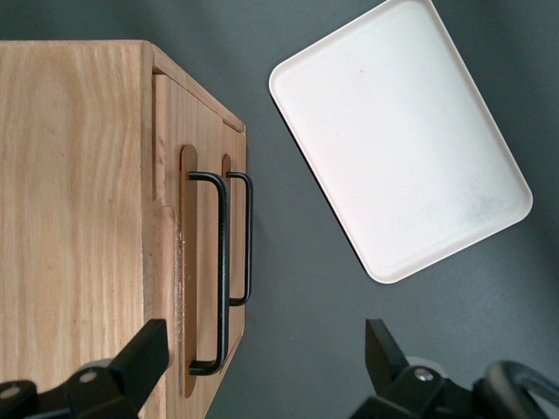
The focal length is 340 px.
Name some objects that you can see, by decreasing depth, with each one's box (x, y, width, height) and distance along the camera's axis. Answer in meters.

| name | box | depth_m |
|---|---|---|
| white tray | [270, 0, 262, 283] | 0.511 |
| wooden cabinet | [0, 41, 246, 377] | 0.218 |

